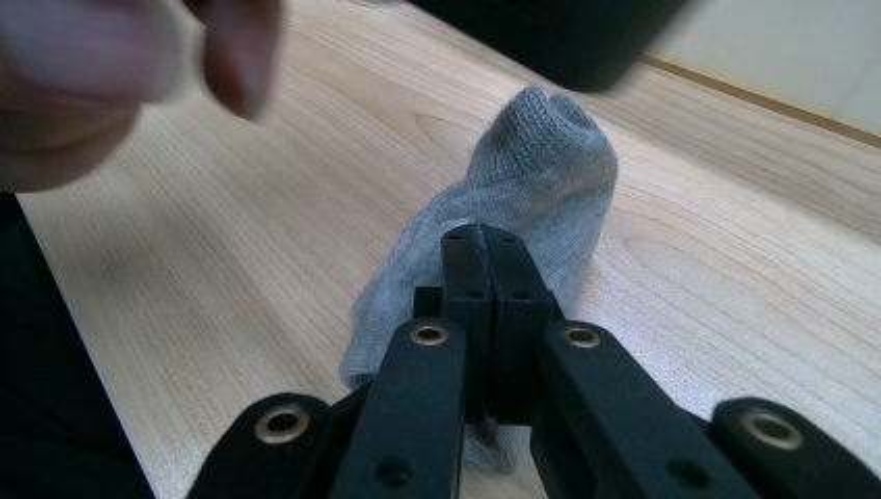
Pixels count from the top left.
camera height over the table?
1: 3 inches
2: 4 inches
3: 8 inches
2
